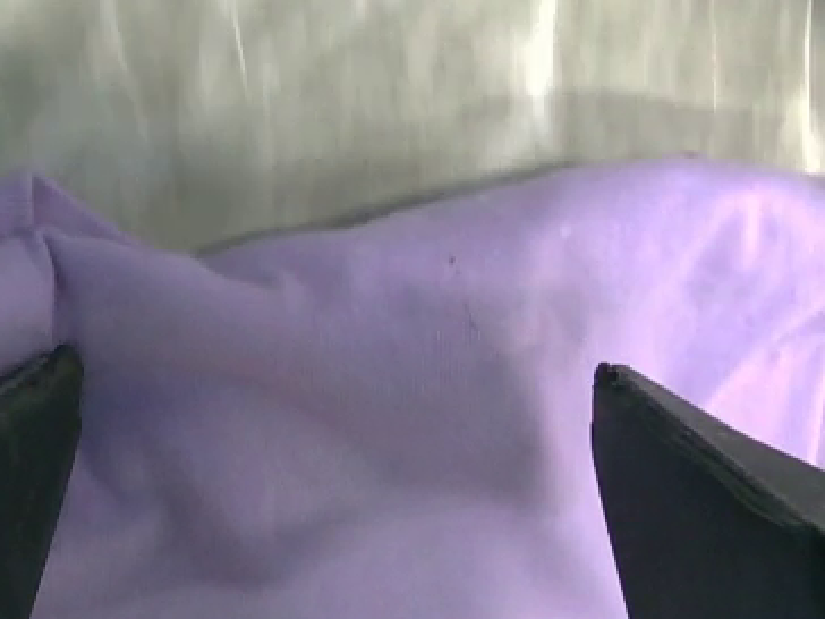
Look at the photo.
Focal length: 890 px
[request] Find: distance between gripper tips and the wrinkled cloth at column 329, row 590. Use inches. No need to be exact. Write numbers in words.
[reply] Three inches.
